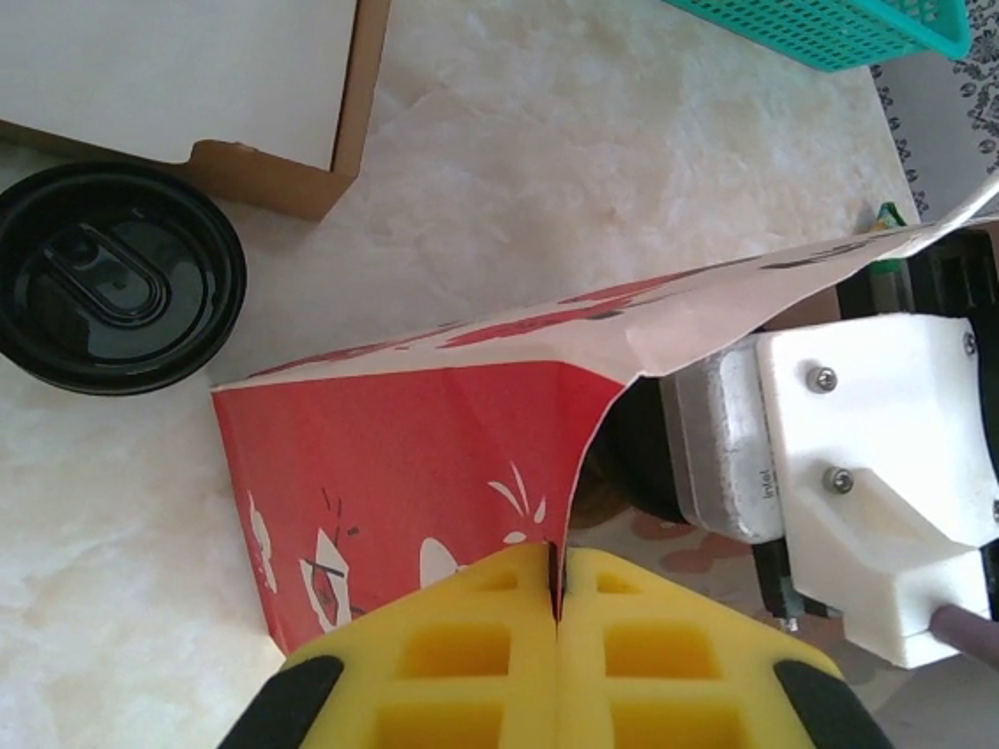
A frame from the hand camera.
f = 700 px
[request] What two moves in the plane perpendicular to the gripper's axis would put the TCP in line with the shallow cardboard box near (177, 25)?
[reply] 17.2 centimetres left / 6.0 centimetres up
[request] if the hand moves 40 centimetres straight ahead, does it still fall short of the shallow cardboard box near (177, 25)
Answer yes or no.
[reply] no
